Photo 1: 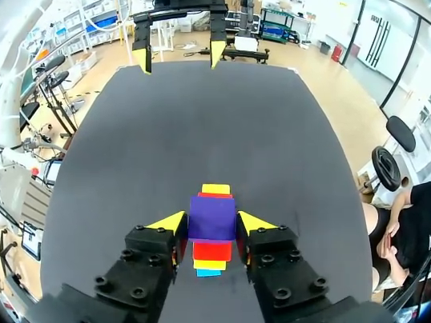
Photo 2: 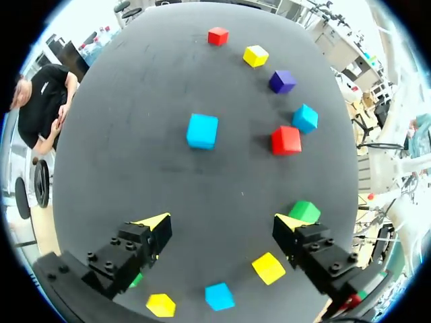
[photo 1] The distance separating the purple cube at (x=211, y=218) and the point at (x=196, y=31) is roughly 13.2 feet.
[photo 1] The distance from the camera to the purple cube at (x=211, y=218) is 0.3 feet.
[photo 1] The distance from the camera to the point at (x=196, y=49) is 7.5 feet.
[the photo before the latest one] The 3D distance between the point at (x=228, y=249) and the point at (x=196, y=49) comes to 9.5 feet.
